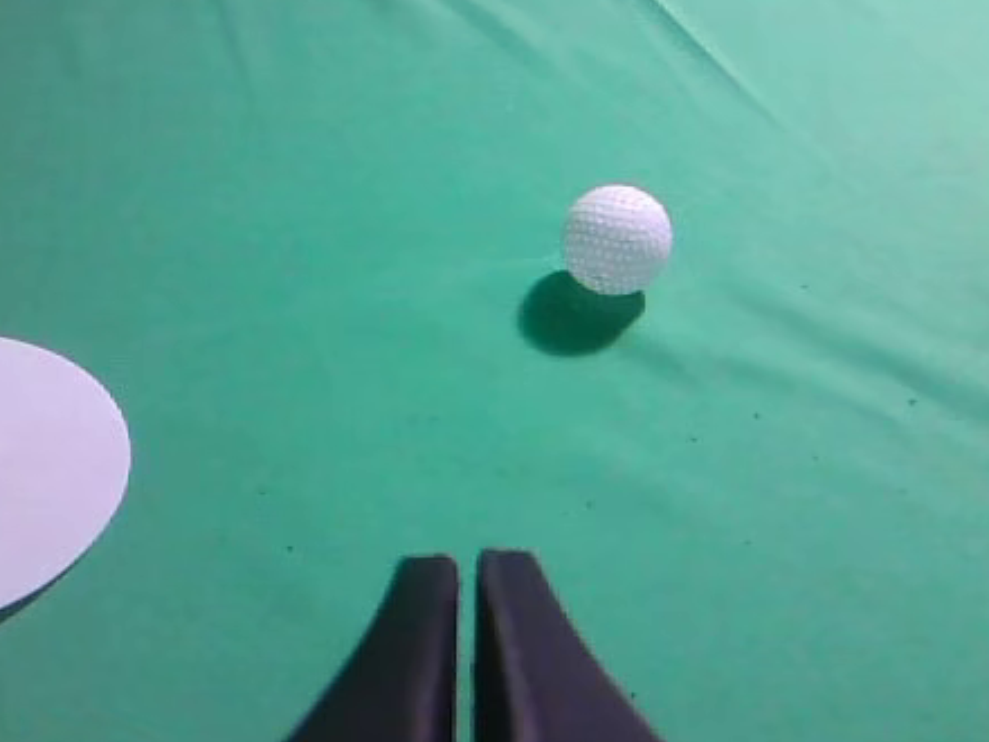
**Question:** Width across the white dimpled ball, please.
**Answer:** 3.7 cm.

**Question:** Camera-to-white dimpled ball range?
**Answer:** 38.1 cm.

